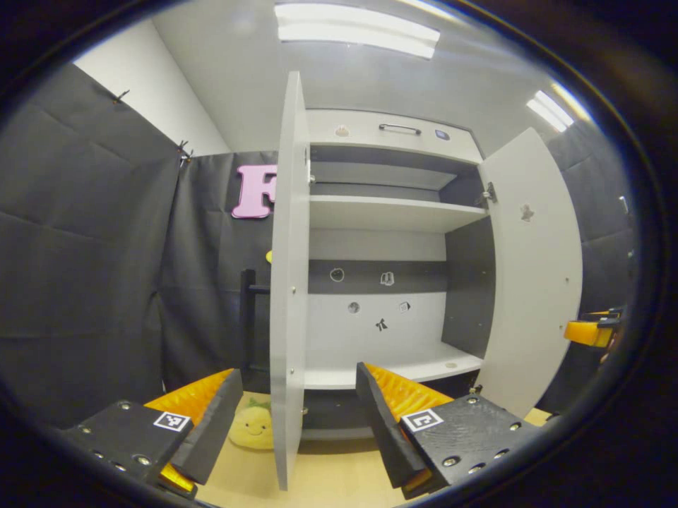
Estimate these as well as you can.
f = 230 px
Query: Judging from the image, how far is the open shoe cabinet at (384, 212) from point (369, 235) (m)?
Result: ~0.203 m
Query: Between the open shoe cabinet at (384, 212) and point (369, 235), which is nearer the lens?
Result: The open shoe cabinet at (384, 212)
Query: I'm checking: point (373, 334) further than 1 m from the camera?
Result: Nope
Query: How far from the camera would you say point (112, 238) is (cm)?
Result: ~49.3 cm
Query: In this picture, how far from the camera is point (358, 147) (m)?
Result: ~0.476 m
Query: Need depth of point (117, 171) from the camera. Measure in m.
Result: ~0.484 m
